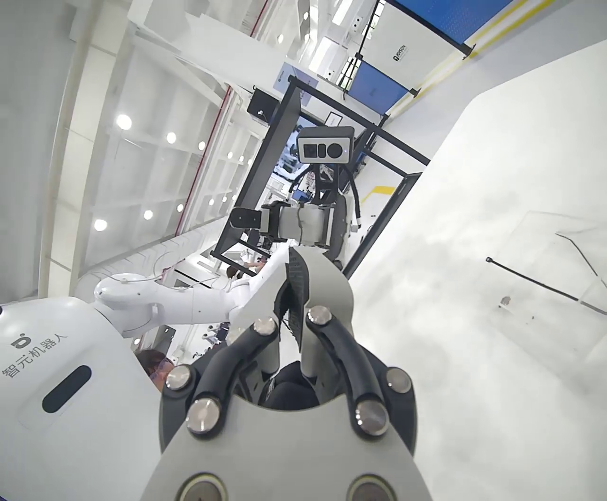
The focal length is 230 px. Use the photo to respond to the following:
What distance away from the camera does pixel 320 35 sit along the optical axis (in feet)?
12.749

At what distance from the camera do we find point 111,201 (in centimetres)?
286.0

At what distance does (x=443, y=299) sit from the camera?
315mm

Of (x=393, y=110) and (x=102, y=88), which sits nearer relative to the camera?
(x=102, y=88)

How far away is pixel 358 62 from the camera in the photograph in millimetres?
2937

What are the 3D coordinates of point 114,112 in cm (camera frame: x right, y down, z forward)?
(-176.4, -128.6, 209.9)

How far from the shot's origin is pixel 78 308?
1.141ft

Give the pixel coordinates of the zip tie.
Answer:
(536,281)

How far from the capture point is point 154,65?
244.5 centimetres

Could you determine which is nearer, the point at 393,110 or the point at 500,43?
the point at 500,43

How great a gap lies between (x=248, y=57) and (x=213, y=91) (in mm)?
1626

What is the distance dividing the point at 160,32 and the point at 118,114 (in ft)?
3.316

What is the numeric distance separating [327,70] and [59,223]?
451.9 cm

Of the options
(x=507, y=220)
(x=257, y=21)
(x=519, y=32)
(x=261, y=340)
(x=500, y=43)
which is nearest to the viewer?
(x=261, y=340)

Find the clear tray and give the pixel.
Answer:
(559,223)

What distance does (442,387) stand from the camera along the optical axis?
0.251 metres

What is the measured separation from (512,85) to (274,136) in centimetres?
64.3

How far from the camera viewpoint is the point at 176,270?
4470 mm

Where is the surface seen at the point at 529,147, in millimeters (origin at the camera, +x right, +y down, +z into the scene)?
(320, -136, 290)
